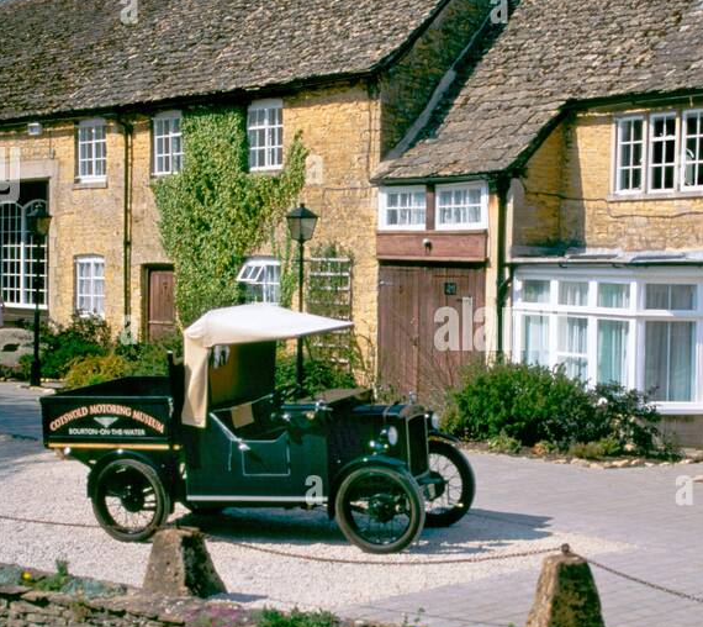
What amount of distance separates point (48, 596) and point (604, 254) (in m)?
10.9

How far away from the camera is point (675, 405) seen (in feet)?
61.8

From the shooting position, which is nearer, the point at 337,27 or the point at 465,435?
the point at 465,435

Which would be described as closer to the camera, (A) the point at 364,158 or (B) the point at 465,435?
(B) the point at 465,435

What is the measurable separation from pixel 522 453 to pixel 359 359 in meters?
5.60

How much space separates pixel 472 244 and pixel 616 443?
4.71m

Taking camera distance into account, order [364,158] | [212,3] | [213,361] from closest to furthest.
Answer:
[213,361] → [364,158] → [212,3]

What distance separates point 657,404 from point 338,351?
6.70 meters

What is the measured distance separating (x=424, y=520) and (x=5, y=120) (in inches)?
836

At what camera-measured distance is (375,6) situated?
2572 cm

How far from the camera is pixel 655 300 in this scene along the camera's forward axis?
19.2 metres

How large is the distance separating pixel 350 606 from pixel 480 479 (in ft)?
19.9

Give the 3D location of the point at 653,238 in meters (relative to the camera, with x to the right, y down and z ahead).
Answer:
(4.21, -1.05, 19.69)

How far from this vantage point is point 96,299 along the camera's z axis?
30623 millimetres

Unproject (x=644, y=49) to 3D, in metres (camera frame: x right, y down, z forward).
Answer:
(4.27, -3.85, 20.70)

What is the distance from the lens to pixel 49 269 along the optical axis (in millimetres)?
32143

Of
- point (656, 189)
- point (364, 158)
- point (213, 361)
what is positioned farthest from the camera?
point (364, 158)

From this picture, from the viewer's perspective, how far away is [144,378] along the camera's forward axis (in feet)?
44.8

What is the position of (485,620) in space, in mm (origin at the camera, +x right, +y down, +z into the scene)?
(962, 2216, 10164)

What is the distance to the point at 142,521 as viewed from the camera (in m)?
13.9

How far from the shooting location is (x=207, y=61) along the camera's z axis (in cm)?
2813

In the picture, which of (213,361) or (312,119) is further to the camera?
(312,119)

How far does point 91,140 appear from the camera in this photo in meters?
30.4
